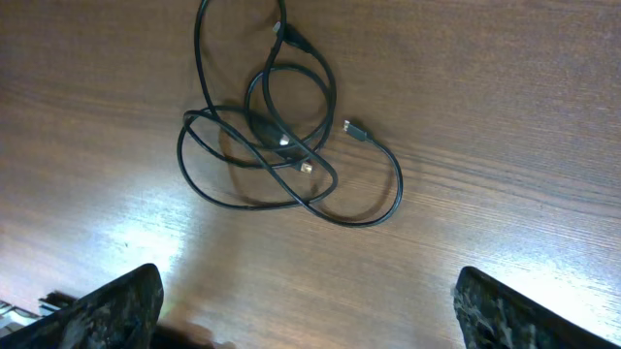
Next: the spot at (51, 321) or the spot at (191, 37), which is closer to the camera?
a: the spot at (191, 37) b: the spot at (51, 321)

b

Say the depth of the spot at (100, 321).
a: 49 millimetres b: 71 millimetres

b

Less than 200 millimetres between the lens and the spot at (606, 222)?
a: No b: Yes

a

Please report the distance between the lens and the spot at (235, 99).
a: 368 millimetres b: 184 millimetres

a

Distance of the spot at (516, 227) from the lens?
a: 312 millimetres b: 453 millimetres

a

